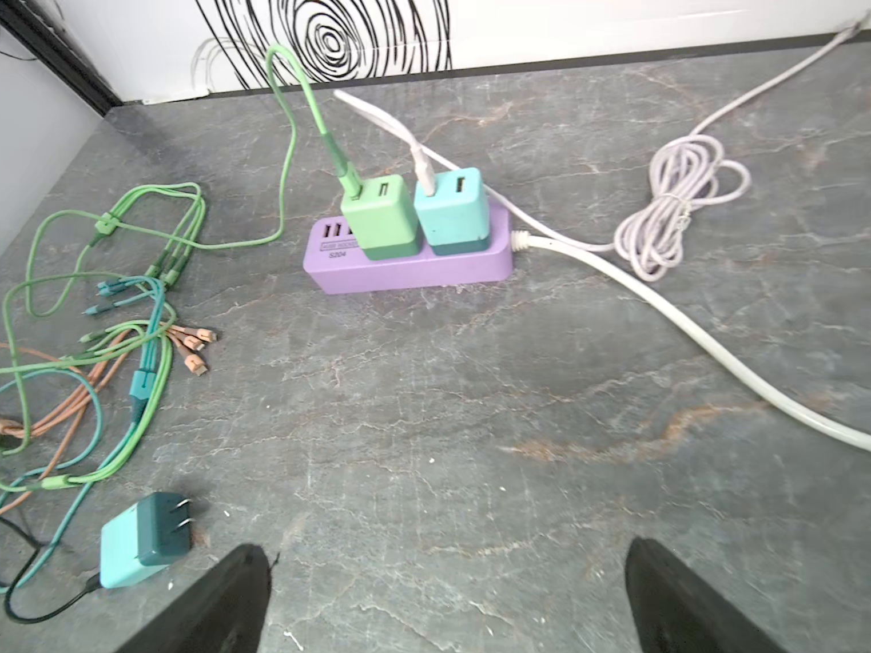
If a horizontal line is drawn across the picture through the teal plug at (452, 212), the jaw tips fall below it.
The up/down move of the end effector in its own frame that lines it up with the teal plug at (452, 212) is 0.048m up.
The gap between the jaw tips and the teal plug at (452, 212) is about 0.182m.
